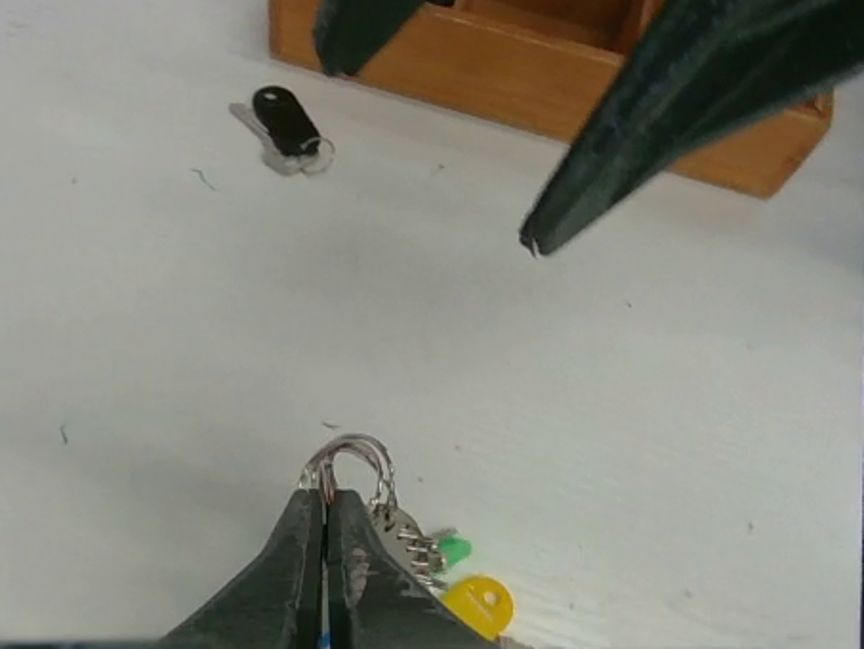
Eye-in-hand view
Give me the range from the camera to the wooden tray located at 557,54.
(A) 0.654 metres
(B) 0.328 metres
(B)
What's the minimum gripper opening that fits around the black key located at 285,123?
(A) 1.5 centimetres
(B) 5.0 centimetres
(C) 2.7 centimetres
(C)
